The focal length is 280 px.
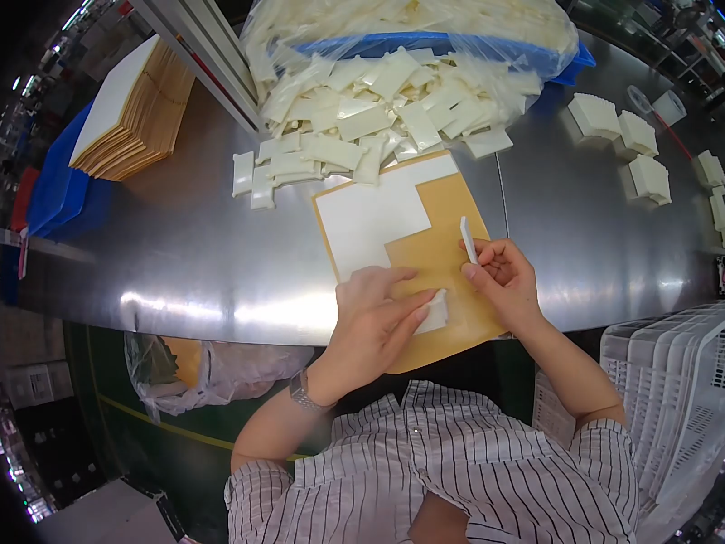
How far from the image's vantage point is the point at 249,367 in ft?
2.41

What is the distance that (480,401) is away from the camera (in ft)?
1.39

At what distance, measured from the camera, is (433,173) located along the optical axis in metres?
0.37

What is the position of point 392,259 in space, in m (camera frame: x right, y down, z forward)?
(0.040, -0.016, 0.371)

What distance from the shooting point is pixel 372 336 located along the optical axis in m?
0.28

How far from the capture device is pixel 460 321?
35.0 cm

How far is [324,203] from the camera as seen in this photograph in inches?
15.14

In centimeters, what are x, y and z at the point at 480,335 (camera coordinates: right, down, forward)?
(15.7, 8.4, 34.4)

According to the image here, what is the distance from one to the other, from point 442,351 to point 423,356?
27mm

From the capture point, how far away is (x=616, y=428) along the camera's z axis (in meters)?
0.19

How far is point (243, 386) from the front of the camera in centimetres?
88.8

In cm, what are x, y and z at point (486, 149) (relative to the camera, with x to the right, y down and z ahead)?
(18.6, -19.0, 36.9)

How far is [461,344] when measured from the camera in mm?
348
